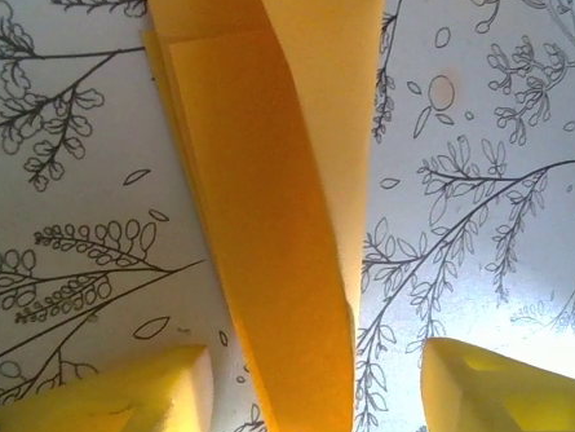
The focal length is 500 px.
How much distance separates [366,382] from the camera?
4.76 inches

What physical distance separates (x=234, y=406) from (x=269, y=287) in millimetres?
25

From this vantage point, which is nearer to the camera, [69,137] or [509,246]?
[69,137]

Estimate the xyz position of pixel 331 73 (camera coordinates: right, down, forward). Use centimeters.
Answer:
(0.9, -2.8, 9.6)

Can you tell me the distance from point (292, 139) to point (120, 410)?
0.053 m

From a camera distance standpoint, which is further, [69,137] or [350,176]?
[350,176]

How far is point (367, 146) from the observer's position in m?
0.110

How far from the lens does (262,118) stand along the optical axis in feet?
0.305

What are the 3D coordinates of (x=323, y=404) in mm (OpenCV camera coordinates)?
(8, 39, 108)

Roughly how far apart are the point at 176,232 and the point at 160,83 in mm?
27

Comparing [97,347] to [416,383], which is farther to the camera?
[416,383]

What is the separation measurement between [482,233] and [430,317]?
0.092 ft

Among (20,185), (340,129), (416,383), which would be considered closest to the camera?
(20,185)

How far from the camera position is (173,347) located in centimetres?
9.6

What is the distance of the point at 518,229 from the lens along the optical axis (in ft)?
0.477

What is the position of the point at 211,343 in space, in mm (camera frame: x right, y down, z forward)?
(-15, 24, 99)

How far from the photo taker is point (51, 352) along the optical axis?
85 mm

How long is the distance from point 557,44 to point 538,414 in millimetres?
120

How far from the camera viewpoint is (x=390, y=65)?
0.115 m

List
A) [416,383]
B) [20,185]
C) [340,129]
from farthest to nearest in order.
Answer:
1. [416,383]
2. [340,129]
3. [20,185]

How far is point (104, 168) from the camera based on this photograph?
3.38 inches

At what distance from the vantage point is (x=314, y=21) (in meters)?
0.093

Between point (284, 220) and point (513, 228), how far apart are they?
0.264 ft
